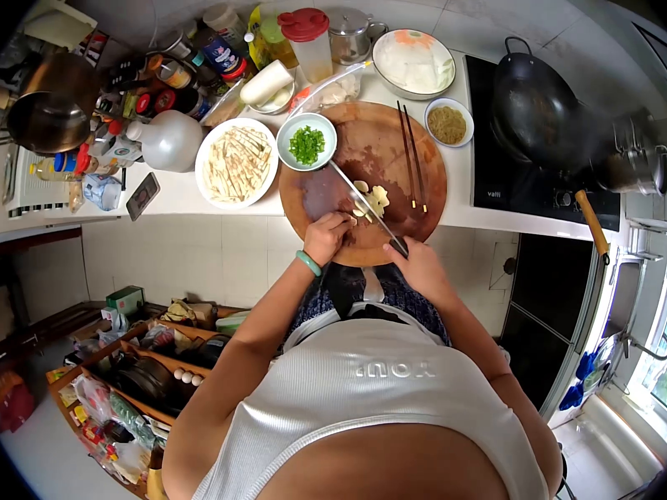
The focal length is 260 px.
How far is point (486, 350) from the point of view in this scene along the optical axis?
327 mm

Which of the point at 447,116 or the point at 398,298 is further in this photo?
the point at 447,116

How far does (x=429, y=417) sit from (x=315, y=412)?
10.1cm

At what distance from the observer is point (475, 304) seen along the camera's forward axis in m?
1.517

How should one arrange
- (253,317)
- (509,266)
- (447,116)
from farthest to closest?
(509,266) → (447,116) → (253,317)

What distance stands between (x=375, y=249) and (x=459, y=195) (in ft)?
0.865

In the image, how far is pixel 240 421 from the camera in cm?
17.9

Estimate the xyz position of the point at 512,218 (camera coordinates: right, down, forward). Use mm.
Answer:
(497, -86, 586)

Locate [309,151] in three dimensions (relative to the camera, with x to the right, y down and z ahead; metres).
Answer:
(-0.052, -0.207, 0.514)

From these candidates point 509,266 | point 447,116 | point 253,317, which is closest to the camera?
point 253,317

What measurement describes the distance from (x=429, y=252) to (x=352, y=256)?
0.185 meters

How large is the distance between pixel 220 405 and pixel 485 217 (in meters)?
0.686

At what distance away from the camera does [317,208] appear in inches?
21.72

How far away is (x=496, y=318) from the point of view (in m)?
1.486

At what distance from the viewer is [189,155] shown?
1.707ft

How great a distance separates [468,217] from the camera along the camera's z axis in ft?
1.958

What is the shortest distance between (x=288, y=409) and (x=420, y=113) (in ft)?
1.981

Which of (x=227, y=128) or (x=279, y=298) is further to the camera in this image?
(x=227, y=128)

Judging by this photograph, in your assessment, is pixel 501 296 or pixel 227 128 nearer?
pixel 227 128

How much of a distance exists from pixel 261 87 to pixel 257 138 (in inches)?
4.83

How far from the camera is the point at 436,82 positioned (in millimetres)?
501

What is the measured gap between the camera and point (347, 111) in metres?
0.512

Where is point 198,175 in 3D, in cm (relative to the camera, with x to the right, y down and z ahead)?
(-32.7, -17.7, 53.8)
